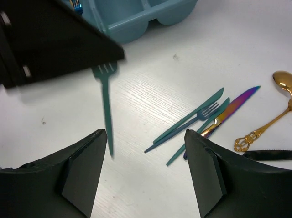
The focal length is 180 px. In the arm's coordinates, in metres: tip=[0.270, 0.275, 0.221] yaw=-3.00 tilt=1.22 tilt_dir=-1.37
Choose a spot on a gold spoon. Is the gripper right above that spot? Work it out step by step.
Gold spoon: at (284, 81)
Where the gripper would land: (165, 157)
Error right in the picture ≈ 0.244 m
Error up in the picture ≈ 0.140 m
Picture right, in the arm's axes = (cos(yaw), sin(yaw)) = (cos(-3.00), sin(-3.00)) = (-0.990, -0.141)
Picture up, in the arm's axes = (-sin(yaw), cos(yaw)) = (0.141, -0.990)
Move = error right · picture right + error up · picture up = 0.244 · (-0.990, -0.141) + 0.140 · (0.141, -0.990) = (-0.222, -0.173) m
New position = tip + move = (0.270, 0.275) + (-0.222, -0.173) = (0.048, 0.102) m
Length of the move = √((-0.222)² + (-0.173)²) = 0.281 m
Lined up (within 0.02 m)? 0.281 ≥ 0.02, so no
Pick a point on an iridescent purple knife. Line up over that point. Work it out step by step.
Iridescent purple knife: at (237, 105)
Where the gripper would land: (165, 157)
Error right in the picture ≈ 0.149 m
Error up in the picture ≈ 0.099 m
Picture right, in the arm's axes = (cos(yaw), sin(yaw)) = (cos(-3.00), sin(-3.00)) = (-0.990, -0.141)
Picture up, in the arm's axes = (-sin(yaw), cos(yaw)) = (0.141, -0.990)
Move = error right · picture right + error up · picture up = 0.149 · (-0.990, -0.141) + 0.099 · (0.141, -0.990) = (-0.134, -0.119) m
New position = tip + move = (0.270, 0.275) + (-0.134, -0.119) = (0.136, 0.156) m
Length of the move = √((-0.134)² + (-0.119)²) = 0.179 m
Lined up to begin with (within 0.02 m)? 0.179 ≥ 0.02, so no
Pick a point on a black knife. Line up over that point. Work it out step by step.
Black knife: at (269, 155)
Where the gripper would land: (165, 157)
Error right in the picture ≈ 0.187 m
Error up in the picture ≈ -0.001 m
Picture right, in the arm's axes = (cos(yaw), sin(yaw)) = (cos(-3.00), sin(-3.00)) = (-0.990, -0.141)
Picture up, in the arm's axes = (-sin(yaw), cos(yaw)) = (0.141, -0.990)
Move = error right · picture right + error up · picture up = 0.187 · (-0.990, -0.141) + (-0.001) · (0.141, -0.990) = (-0.185, -0.025) m
New position = tip + move = (0.270, 0.275) + (-0.185, -0.025) = (0.085, 0.250) m
Length of the move = √((-0.185)² + (-0.025)²) = 0.187 m
Lined up to begin with (within 0.02 m)? 0.187 ≥ 0.02, so no
